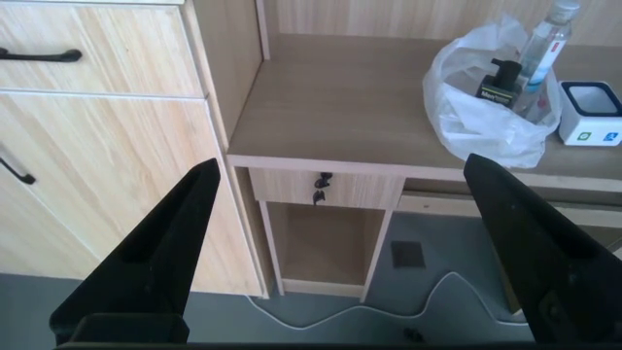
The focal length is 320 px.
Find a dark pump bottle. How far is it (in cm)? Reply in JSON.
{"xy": [500, 88], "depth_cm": 47.0}
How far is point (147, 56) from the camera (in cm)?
38.2
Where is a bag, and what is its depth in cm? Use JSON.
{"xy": [480, 127], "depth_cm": 44.1}
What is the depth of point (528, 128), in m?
0.439
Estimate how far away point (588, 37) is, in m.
0.702
